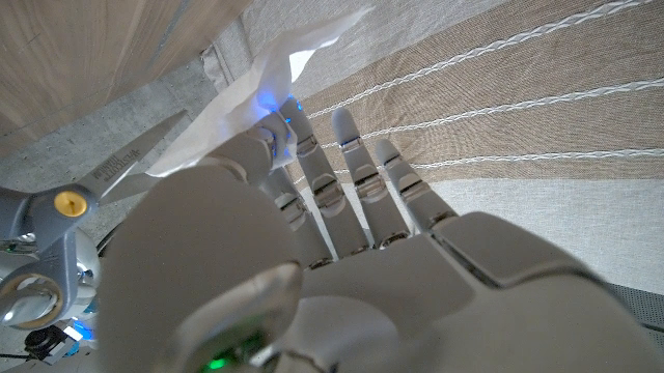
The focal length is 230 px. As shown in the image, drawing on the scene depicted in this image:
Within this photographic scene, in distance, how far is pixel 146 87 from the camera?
30.86 inches

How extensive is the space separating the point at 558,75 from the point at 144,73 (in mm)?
909

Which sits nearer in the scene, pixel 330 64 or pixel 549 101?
pixel 549 101

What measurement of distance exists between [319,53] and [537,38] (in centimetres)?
43.1

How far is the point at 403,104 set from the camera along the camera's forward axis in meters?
0.55

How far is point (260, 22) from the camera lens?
629mm

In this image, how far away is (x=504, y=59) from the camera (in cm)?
39.4

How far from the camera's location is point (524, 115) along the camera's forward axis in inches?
16.85

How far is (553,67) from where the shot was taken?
36.8 cm

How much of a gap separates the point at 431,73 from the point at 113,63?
0.61 meters

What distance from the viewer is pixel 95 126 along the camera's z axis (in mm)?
700

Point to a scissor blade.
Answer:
[118, 170]

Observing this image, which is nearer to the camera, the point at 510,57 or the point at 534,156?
the point at 510,57

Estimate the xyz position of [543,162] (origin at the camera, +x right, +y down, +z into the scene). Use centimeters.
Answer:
(43.0, -5.5, 45.8)

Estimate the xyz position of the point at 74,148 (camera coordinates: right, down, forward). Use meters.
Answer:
(-0.733, -0.116, 0.669)

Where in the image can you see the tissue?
[249, 98]

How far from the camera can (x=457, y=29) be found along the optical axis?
0.40 m

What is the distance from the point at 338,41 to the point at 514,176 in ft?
1.59

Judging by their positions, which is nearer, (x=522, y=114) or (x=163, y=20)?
(x=163, y=20)
